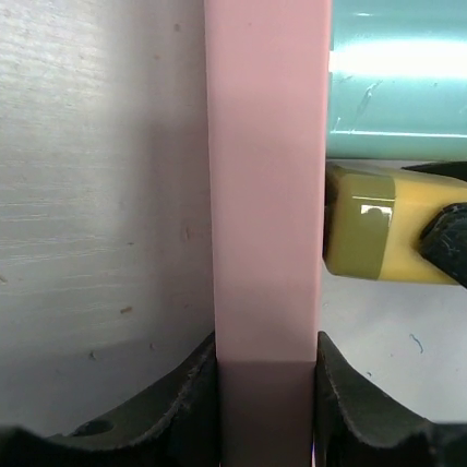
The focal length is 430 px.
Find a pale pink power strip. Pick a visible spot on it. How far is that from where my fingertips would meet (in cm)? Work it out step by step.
Where the fingertips would meet: at (270, 335), depth ≈ 14.8 cm
Pale pink power strip: at (265, 164), depth ≈ 9.4 cm
Ahead = object depth - fingertip depth = 9.4 - 14.8 = -5.4 cm
Right of the fingertips ≈ 0.2 cm
Down from the fingertips ≈ -4.7 cm
Straight-line distance = sqrt(ahead^2 + right^2 + down^2) = sqrt((-5.4)^2 + 0.2^2 + (-4.7)^2) = 7.2 cm
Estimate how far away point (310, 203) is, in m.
0.098
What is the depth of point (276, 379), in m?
0.110
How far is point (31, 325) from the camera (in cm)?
10.9
